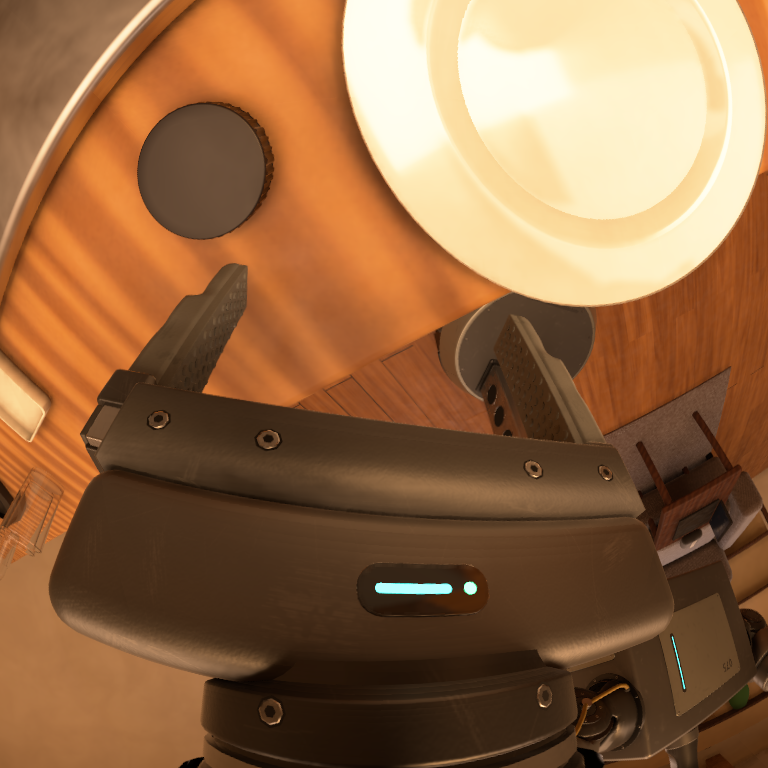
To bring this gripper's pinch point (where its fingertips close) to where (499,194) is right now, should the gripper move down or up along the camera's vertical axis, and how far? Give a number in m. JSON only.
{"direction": "up", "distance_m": 0.061}

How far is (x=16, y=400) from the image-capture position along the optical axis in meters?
0.254

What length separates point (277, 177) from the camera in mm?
160

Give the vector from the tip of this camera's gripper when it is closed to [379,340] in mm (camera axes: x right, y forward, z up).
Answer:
(-1, 81, -5)

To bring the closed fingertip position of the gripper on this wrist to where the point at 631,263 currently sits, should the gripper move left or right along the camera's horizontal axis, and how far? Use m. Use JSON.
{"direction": "right", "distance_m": 0.149}

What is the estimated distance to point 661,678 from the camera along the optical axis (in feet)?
0.923

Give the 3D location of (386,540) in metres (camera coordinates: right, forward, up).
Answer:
(0.000, 0.050, -0.023)

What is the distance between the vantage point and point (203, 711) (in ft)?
0.110

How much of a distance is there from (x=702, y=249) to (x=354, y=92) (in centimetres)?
22.4

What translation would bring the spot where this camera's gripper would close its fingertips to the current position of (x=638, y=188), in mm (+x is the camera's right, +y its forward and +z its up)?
(148, 4, 80)

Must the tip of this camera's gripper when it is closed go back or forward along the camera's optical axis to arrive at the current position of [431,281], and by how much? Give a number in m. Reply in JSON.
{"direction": "forward", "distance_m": 0.054}

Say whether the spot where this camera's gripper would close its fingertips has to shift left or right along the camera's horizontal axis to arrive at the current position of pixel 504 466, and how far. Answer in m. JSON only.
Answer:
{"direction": "right", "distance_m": 0.025}

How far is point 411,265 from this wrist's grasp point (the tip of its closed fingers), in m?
0.060

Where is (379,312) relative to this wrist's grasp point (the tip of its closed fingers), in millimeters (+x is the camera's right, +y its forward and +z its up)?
(-1, 67, 11)

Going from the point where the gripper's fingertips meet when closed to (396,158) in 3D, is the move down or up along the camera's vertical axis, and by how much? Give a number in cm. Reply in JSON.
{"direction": "up", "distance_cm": 6.9}

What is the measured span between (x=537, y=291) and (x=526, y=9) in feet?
0.506

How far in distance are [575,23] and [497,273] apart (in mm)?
147

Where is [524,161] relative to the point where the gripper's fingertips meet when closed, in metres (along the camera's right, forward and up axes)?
(0.073, 0.002, 0.080)

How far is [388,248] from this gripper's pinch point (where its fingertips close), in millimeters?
58

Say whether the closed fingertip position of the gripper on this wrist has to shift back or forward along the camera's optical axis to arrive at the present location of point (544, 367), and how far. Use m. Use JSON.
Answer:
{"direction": "back", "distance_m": 0.025}
